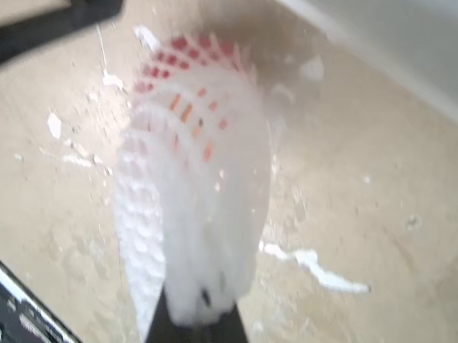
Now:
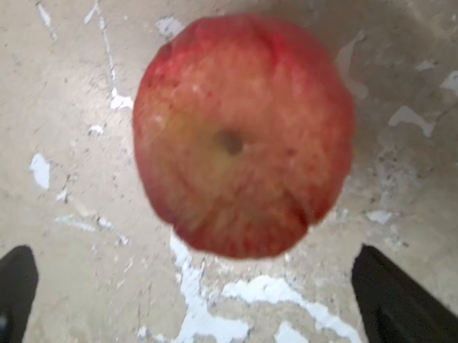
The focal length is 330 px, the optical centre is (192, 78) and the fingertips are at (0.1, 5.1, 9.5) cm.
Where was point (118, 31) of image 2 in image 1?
[108, 33]
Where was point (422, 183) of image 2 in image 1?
[289, 130]
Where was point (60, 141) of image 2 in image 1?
[68, 105]
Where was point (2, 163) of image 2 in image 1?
[27, 121]
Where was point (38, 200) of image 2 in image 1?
[52, 146]
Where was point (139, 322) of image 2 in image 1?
[119, 227]
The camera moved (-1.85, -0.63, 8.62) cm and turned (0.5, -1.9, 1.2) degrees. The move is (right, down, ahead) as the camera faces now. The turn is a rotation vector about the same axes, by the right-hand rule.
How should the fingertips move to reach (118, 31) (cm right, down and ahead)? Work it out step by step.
Same point in image 1: (108, 33)
Lens distortion: small
Without the rotation = (108, 33) rotated by (-0.5, 1.9, -1.2) degrees = (119, 38)
Disparity in y = 38 - 31 = 7 px, too small to triangulate
Depth by eye: about 15.1 cm
Right of the camera: about -3.4 cm
Down from the camera: about -2.0 cm
From the fingertips = (right, down, depth) - fingertips = (-3.4, -2.0, 15.1) - (0.1, 5.1, 9.5) = (-3.5, -7.1, 5.6) cm
Between the fingers? no
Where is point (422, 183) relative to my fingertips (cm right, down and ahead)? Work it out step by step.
Same point in image 1: (289, 130)
Lens distortion: small
Without the rotation = (289, 130) rotated by (-0.5, 1.9, -1.2) degrees = (302, 131)
Disparity in x = 302 - 422 = -120 px
Pixels from centre = 302 - 192 = 110 px
Depth = (focal length * move right - pixels from centre * move ahead) / disparity = (330 * (-1.85) - 110 * 8.62) / (-120) = (-610.5 - 948.2) / (-120) = -1558.7 / (-120) = 13.0 cm
Right of the camera: about 9.1 cm
Down from the camera: about 3.9 cm
From the fingertips = (right, down, depth) - fingertips = (9.1, 3.9, 13.0) - (0.1, 5.1, 9.5) = (9.0, -1.2, 3.5) cm
Between the fingers? no
